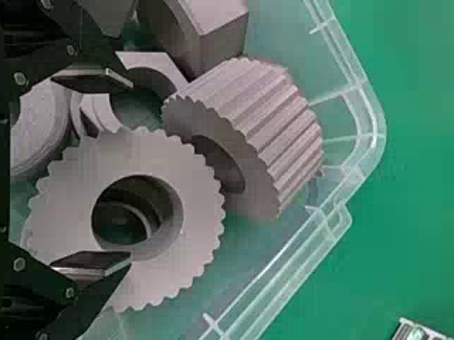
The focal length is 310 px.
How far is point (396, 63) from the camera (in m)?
0.465
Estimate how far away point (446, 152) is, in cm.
51.6
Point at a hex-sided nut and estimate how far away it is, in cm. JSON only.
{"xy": [197, 27], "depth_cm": 21.1}
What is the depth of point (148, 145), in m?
0.175
